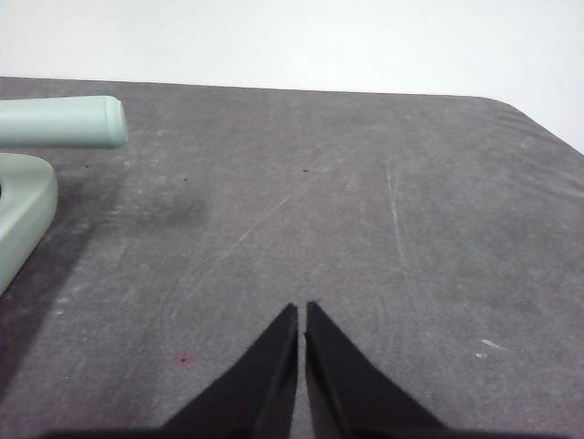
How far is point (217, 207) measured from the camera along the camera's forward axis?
0.384 metres

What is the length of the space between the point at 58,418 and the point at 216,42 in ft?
1.888

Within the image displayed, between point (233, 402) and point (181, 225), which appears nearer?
point (233, 402)

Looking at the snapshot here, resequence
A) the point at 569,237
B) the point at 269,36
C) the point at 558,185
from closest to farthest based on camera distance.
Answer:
the point at 569,237 < the point at 558,185 < the point at 269,36

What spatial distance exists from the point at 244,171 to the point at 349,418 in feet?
1.286

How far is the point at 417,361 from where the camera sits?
25.4 centimetres

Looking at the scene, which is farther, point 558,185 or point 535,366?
point 558,185

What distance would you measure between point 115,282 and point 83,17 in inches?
19.95

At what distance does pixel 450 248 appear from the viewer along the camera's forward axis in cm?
35.3

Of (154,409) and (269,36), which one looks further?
(269,36)

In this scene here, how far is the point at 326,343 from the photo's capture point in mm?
95

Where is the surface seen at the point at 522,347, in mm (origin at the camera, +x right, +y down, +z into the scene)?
(150, 83, 268)

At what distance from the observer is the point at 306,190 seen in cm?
42.0

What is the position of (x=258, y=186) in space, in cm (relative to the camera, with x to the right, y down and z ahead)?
(-3.4, -3.4, 42.2)

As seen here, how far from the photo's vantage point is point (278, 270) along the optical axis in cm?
31.7

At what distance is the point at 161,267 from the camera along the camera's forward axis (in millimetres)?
312

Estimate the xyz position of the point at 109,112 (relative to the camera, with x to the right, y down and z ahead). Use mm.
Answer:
(-108, -63, 248)

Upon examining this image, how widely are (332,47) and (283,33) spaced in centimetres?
8.0

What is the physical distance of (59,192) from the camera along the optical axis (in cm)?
38.8

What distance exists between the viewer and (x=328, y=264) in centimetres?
32.6

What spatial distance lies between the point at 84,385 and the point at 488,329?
0.825 feet

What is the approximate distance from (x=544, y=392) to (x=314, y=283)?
0.156 meters

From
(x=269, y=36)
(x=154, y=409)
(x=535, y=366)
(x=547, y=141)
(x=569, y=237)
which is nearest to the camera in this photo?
(x=154, y=409)
